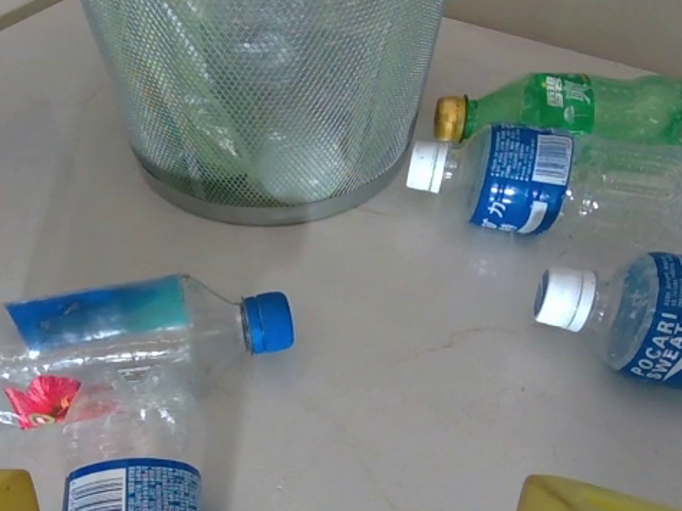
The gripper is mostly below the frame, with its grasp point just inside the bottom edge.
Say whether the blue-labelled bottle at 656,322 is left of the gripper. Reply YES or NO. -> NO
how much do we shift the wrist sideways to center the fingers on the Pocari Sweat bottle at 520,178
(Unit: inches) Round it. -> 5in to the right.
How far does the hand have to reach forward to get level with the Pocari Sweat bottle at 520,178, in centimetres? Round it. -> Estimated 25cm.
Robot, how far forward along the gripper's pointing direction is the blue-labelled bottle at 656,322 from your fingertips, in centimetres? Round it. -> Approx. 15cm.
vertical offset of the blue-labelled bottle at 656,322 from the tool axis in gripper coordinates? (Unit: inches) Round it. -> Move 2in down.
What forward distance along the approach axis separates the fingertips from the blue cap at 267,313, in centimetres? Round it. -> Roughly 18cm ahead of the tips.
